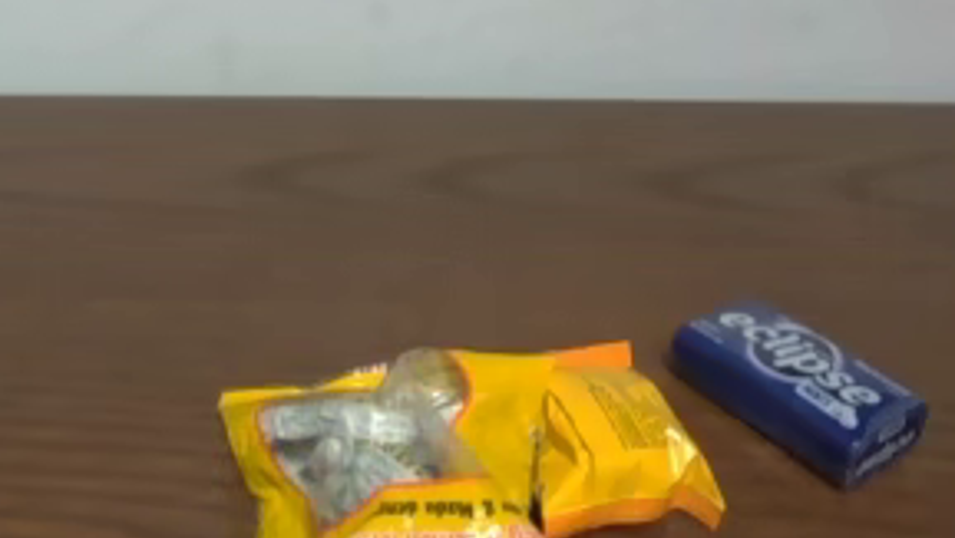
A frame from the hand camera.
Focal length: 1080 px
[request] If you ran np.fliplr on the photo, which side would the blue wrapper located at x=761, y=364 appear on, right or left?
[reply] Left
[request] In the picture, is moving to the blue wrapper from the centre a move away from or towards the right edge?
[reply] Towards
